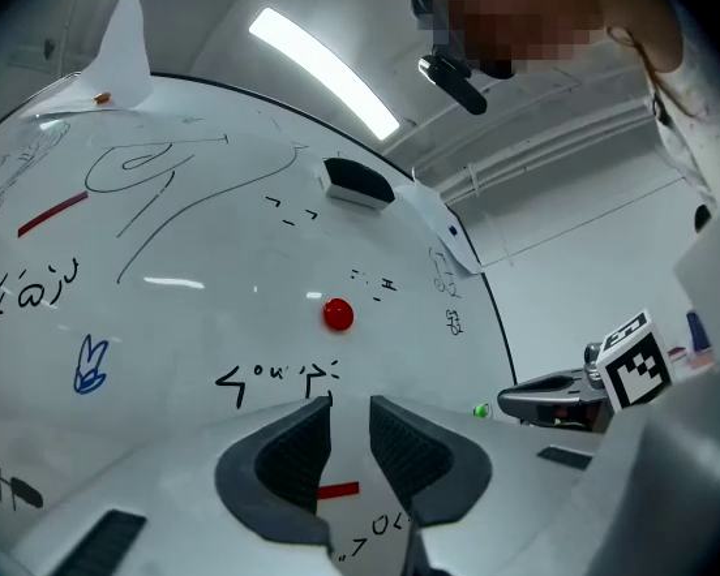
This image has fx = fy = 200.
depth order the point at <175, 284> vs the point at <480, 408> - farther: point at <480, 408>
nearer to lens (the point at <475, 392> / the point at <253, 465>): point at <253, 465>
the point at <255, 339> range from camera (inches): 5.0
the point at <445, 180> or the point at <405, 129> farther away: point at <445, 180>
